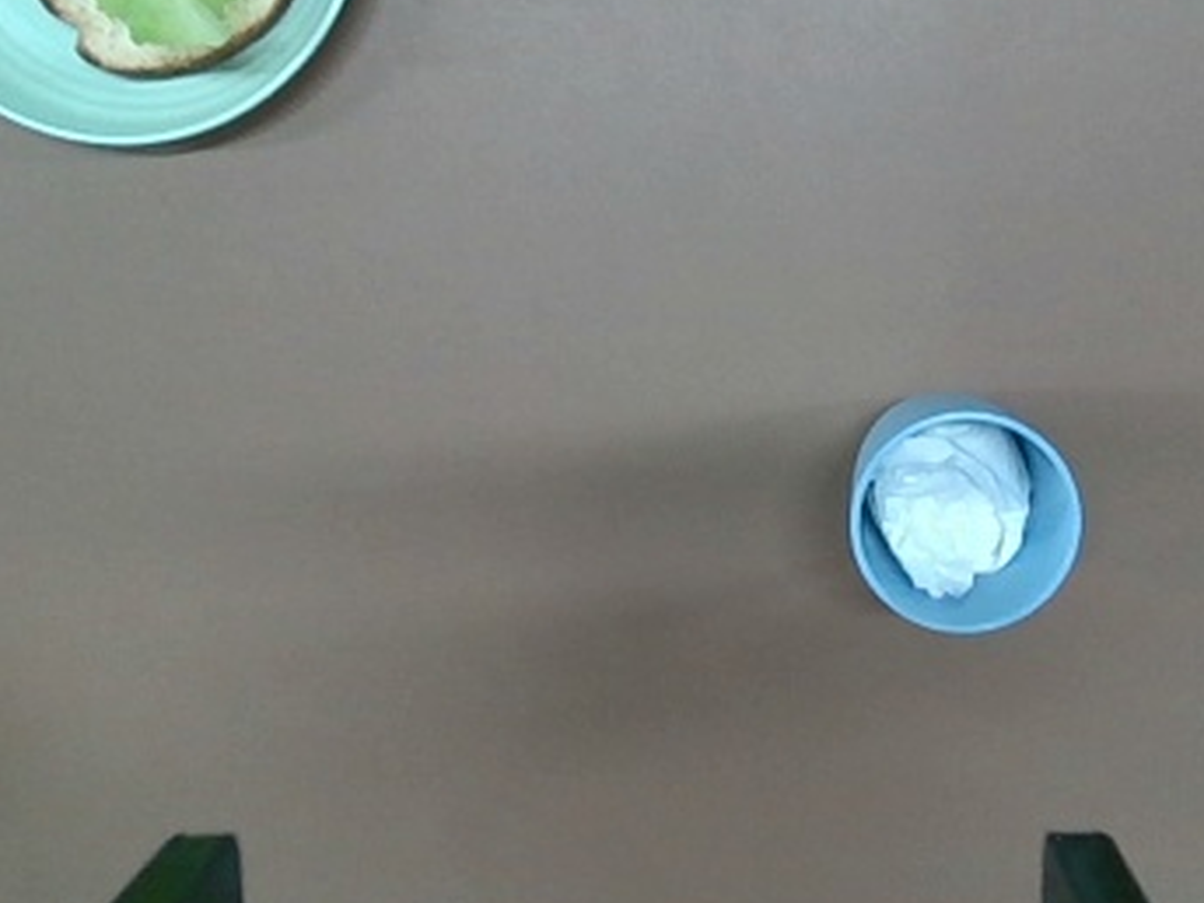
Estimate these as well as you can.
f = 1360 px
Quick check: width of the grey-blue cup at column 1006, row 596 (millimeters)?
Roughly 86 millimeters.

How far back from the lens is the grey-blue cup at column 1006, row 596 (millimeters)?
Roughly 491 millimeters.

